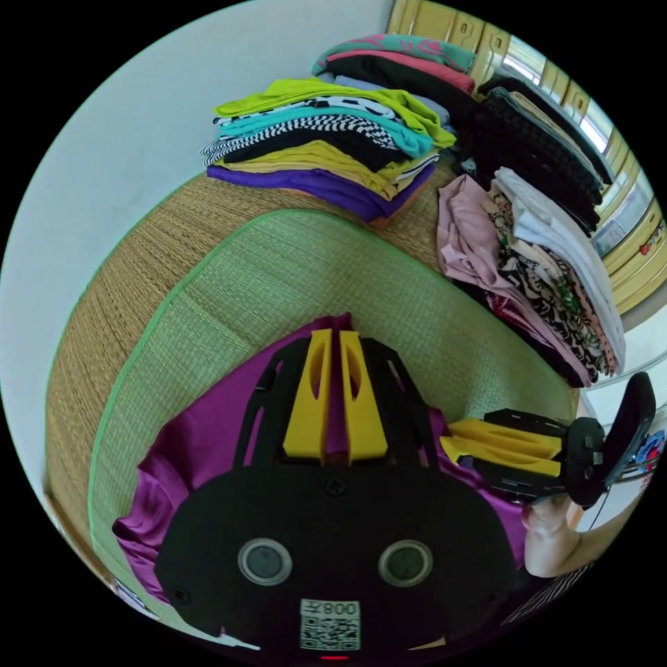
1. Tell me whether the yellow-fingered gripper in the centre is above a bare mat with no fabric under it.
No, purple fabric is under it.
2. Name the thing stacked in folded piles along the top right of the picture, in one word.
Clothes
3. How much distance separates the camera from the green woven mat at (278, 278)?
Looks like 203 millimetres.
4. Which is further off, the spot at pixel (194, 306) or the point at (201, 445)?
The spot at pixel (194, 306) is the more distant one.
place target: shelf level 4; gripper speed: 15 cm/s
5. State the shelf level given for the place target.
The place target is shelf level 4.
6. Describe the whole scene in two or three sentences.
A black gripper with yellow fingers is held over a purple piece of fabric on a green woven mat with a straw-coloured woven surface around it. Several stacks of folded, colourful garments sit towards the back and right. A second gripper with yellow fingers and part of a person's arm are visible on the right.
